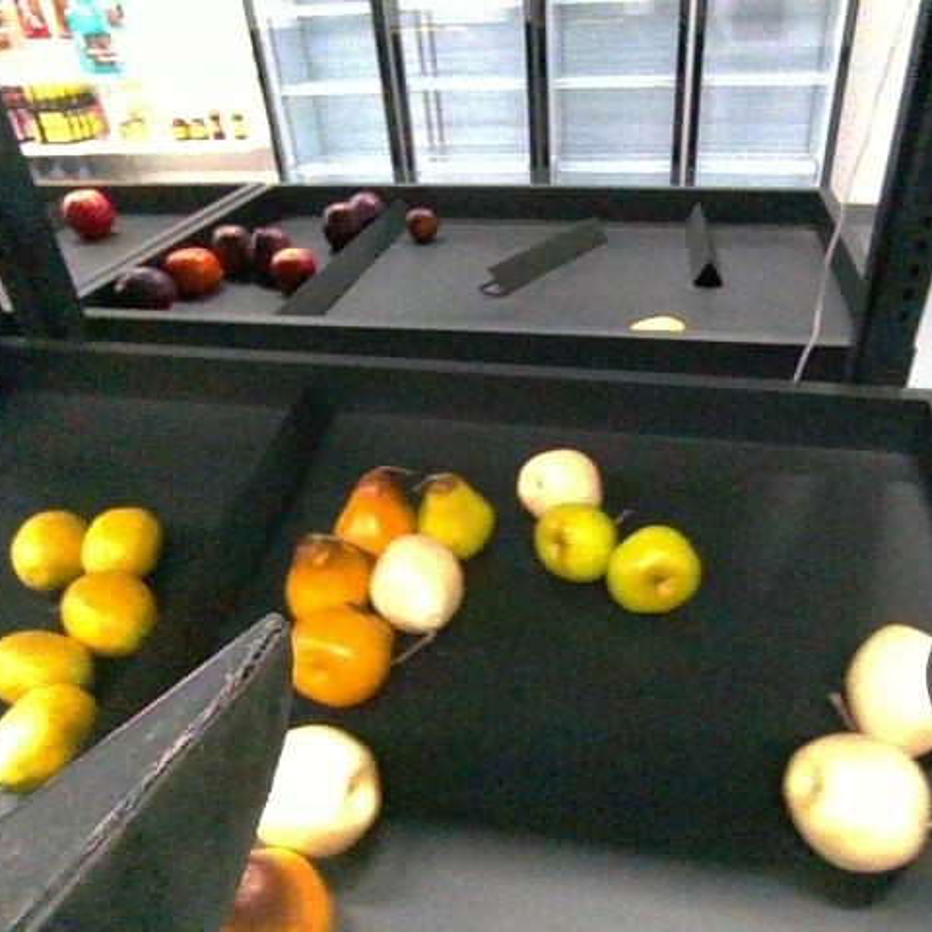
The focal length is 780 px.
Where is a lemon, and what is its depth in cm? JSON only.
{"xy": [107, 610], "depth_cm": 62.8}
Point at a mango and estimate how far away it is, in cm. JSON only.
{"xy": [37, 736], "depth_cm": 53.0}
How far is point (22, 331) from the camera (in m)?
1.061
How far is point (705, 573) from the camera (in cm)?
71.8
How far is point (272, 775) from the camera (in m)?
0.093
